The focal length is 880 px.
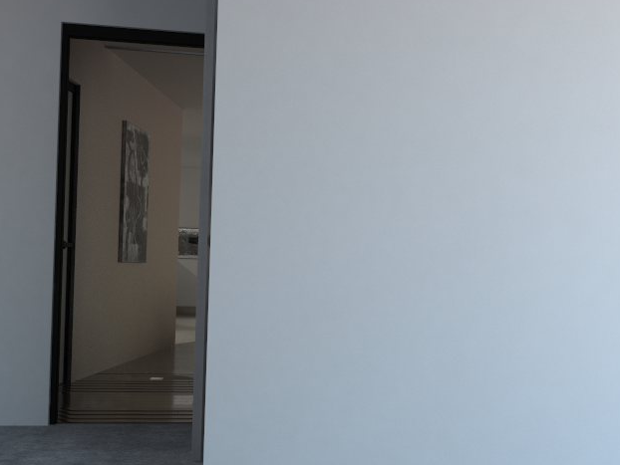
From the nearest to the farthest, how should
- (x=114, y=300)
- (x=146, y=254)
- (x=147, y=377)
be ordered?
1. (x=147, y=377)
2. (x=114, y=300)
3. (x=146, y=254)

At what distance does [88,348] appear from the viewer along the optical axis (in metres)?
6.67

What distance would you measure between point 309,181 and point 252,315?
0.53 m

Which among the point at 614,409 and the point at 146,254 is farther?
the point at 146,254

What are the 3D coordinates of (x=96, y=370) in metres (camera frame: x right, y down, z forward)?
(-1.62, 1.06, 6.86)

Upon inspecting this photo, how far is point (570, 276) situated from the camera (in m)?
3.17

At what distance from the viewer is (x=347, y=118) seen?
326 cm

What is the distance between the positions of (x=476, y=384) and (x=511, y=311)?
0.30 meters

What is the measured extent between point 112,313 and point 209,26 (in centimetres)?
384

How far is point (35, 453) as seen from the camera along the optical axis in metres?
3.97

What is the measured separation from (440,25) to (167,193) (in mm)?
6074

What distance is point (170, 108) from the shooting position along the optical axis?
9053mm

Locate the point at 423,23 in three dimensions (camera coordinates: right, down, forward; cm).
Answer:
(42, -77, 325)

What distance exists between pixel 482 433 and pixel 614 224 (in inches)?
36.2

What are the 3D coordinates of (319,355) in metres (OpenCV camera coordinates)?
(0.04, 0.46, 3.23)

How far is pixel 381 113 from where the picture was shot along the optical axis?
10.7 ft

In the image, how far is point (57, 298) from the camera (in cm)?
470

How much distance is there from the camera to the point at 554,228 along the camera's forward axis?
10.5ft

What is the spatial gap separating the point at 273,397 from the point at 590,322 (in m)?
1.21

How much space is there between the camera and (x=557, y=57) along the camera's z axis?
126 inches

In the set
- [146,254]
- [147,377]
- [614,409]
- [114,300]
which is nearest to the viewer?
[614,409]

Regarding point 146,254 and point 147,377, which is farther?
point 146,254
